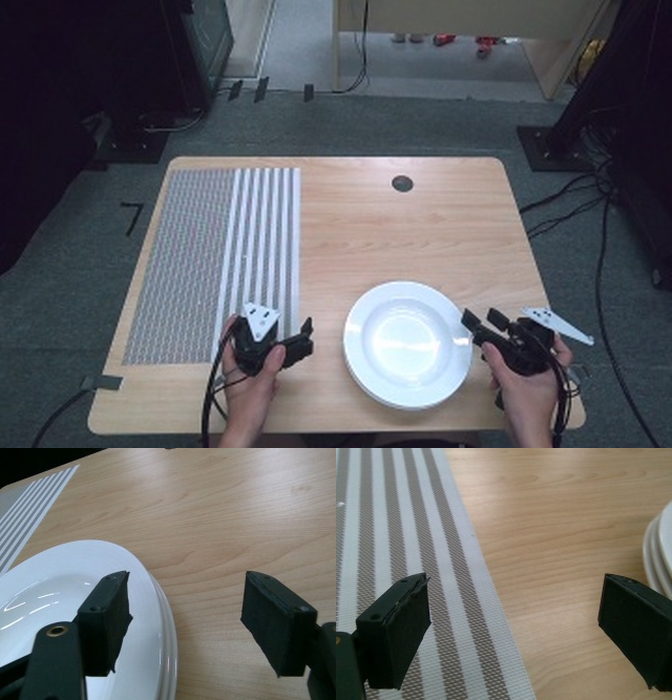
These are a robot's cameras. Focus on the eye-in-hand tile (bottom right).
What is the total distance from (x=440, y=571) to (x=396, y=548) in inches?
1.66

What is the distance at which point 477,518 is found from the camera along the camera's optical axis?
214 mm

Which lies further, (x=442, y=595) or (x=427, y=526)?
(x=427, y=526)

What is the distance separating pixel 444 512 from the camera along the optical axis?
211 millimetres

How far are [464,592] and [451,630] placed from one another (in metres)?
0.030

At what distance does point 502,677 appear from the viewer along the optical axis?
13.3cm

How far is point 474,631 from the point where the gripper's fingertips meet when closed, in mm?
51

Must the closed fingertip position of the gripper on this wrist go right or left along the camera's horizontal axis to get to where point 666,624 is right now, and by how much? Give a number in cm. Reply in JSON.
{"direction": "right", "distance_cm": 4.0}

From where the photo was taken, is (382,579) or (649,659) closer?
(649,659)

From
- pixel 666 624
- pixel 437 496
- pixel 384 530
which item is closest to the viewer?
pixel 666 624

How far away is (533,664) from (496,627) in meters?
0.033

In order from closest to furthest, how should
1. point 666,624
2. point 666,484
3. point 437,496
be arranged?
point 666,624 < point 437,496 < point 666,484

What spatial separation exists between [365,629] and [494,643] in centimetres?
9.4

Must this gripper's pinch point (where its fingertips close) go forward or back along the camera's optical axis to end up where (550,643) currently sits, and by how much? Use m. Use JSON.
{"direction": "forward", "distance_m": 0.039}

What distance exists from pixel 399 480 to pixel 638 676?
0.266 metres

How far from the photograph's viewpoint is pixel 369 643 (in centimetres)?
6.2

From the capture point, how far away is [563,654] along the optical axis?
0.150 meters

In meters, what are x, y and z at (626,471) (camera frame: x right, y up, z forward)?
(0.168, 0.141, 0.318)

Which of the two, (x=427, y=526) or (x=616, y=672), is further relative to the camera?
(x=427, y=526)

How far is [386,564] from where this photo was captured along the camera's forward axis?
0.167 meters

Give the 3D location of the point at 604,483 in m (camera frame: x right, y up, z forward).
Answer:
(0.125, 0.114, 0.289)

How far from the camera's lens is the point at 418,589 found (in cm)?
8.1

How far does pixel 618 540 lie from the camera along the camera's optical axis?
0.743ft

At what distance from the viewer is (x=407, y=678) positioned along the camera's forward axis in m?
0.125

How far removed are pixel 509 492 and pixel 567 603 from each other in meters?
0.138

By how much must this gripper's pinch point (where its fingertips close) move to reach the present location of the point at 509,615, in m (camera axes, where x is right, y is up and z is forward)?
(-0.001, -0.021, 0.046)

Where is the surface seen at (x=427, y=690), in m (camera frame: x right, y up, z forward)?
(-0.042, -0.064, 0.123)
